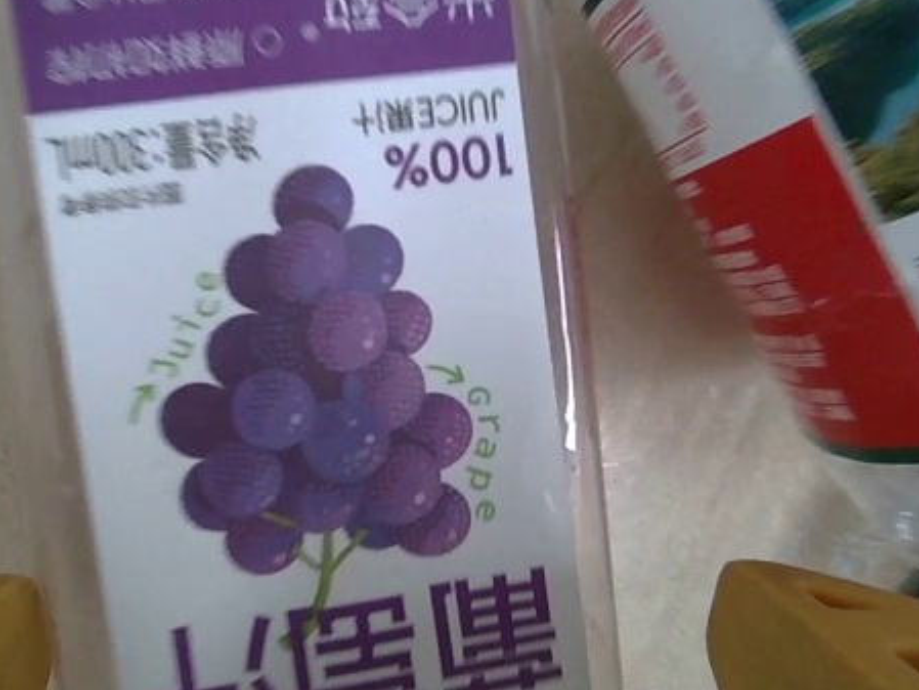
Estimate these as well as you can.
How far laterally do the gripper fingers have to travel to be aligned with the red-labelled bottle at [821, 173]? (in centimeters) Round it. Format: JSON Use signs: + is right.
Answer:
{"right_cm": 5}
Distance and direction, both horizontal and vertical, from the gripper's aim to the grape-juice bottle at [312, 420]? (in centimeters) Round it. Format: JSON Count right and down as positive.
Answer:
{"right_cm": -1, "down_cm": -2}
